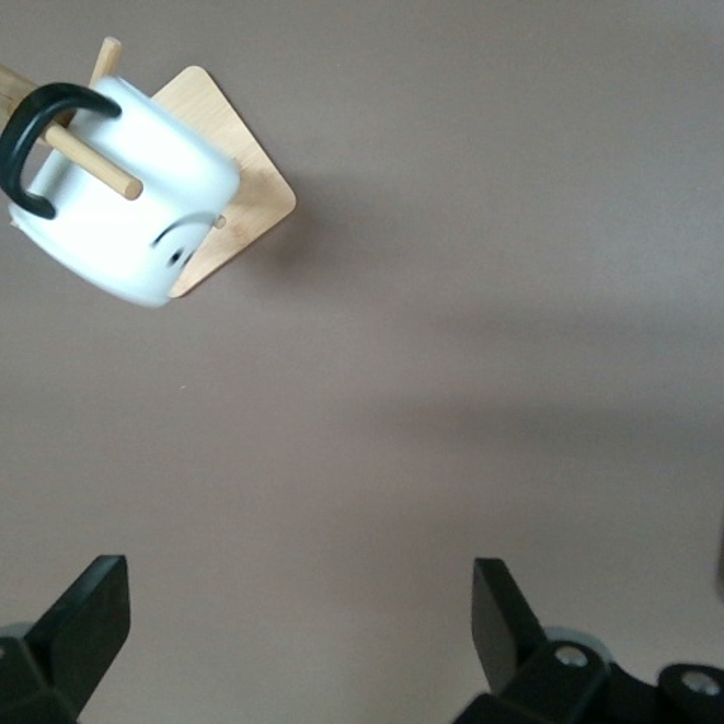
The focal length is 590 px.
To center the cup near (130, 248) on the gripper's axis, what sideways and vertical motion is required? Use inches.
It's 3.6 inches left and 4.3 inches up in the gripper's frame.
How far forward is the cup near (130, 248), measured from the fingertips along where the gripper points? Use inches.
Something like 5.2 inches.
